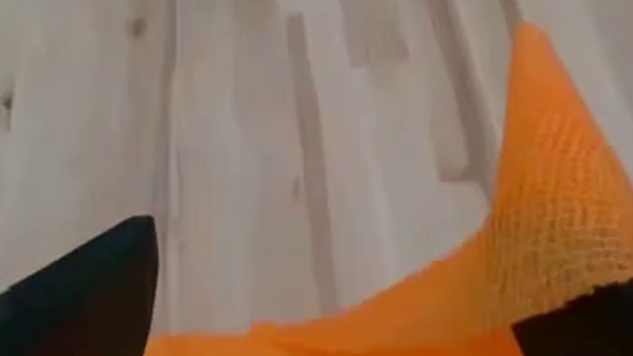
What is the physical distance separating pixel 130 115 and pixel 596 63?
13.14 inches

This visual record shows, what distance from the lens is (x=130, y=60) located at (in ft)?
1.449

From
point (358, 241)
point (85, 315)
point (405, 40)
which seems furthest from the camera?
point (405, 40)

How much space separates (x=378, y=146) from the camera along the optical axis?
0.399 m

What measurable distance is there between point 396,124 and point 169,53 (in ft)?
0.600

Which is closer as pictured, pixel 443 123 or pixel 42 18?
pixel 443 123

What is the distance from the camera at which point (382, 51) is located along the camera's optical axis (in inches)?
16.91

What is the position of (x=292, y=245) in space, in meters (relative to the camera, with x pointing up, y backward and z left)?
(-0.043, -0.376, 0.016)

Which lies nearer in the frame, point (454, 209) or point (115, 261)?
point (115, 261)

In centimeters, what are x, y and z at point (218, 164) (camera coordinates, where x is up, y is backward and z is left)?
(1.0, -40.2, 6.9)

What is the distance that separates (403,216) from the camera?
378 millimetres

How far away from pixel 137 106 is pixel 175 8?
0.094 meters

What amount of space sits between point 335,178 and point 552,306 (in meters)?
0.303

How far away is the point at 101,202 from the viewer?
39.5 centimetres

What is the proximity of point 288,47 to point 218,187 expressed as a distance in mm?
123

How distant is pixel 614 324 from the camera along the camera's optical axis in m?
0.078

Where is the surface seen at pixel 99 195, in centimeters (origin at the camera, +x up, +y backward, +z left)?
(-1.2, -39.7, 15.2)

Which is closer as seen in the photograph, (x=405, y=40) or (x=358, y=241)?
(x=358, y=241)

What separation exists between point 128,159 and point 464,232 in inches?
9.21

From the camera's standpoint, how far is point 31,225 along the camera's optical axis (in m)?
0.390

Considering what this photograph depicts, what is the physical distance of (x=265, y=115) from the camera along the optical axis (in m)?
0.415

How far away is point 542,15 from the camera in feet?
1.420

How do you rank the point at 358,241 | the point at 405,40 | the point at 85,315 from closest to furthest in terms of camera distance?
1. the point at 85,315
2. the point at 358,241
3. the point at 405,40
